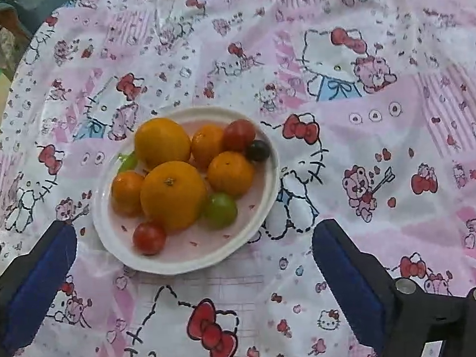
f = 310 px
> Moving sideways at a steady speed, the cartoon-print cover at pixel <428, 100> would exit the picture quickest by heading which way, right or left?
right
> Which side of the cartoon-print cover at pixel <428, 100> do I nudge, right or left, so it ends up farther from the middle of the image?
left
